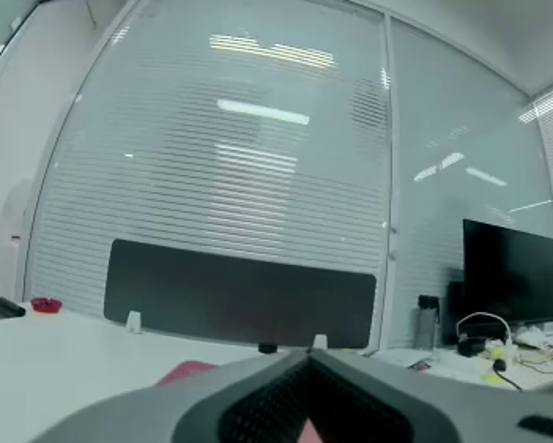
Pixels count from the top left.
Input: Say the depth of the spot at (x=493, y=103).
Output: About 101.1 cm.
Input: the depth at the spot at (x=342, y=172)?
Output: About 79.7 cm.
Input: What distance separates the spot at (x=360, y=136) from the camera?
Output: About 83.7 cm.
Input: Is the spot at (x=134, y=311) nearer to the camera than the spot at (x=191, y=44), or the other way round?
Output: The spot at (x=134, y=311).
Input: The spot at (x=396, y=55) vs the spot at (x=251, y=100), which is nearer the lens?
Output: The spot at (x=251, y=100).
